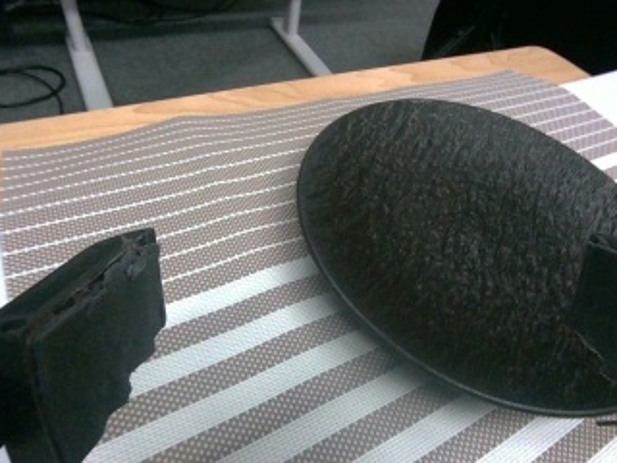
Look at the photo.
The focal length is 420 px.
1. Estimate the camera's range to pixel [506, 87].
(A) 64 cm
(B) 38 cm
B
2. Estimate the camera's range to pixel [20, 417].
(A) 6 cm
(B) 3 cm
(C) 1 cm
A
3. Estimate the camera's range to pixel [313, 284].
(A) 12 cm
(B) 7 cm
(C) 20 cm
C
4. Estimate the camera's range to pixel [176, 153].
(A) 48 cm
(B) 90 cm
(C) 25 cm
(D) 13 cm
C
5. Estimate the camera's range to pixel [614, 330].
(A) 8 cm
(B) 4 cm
A
